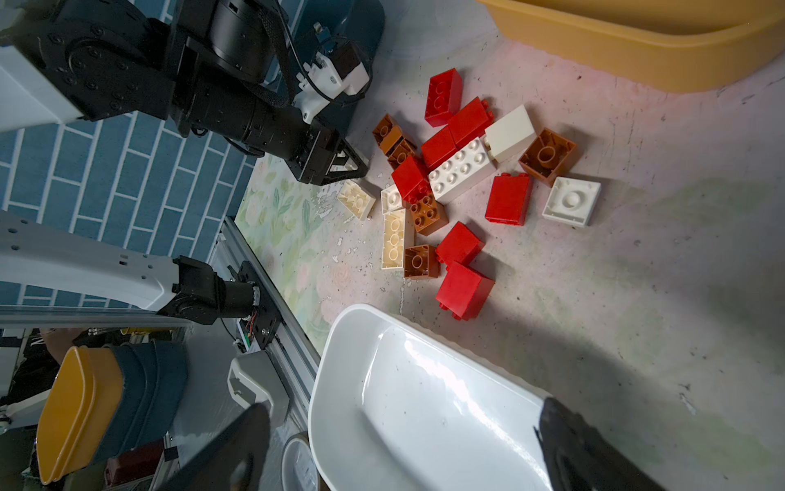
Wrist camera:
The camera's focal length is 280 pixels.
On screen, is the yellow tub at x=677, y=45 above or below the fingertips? above
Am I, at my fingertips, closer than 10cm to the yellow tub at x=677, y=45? no
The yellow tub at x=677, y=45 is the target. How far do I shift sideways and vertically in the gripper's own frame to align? right 15.6cm, up 11.6cm
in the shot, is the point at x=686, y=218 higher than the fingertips yes
